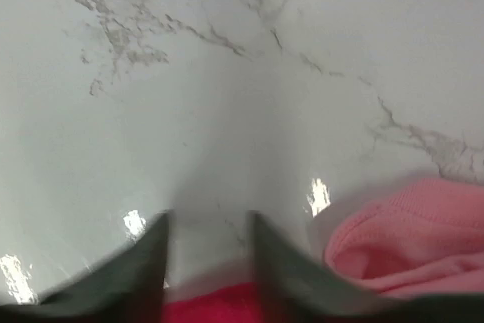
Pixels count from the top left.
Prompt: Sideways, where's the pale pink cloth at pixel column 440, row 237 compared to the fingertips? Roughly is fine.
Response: That's 8 centimetres to the right.

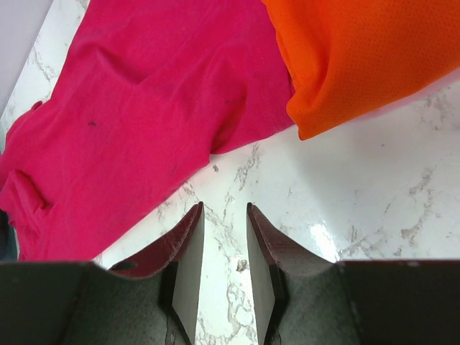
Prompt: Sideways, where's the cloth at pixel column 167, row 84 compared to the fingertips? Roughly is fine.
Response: That's 5 centimetres to the left.

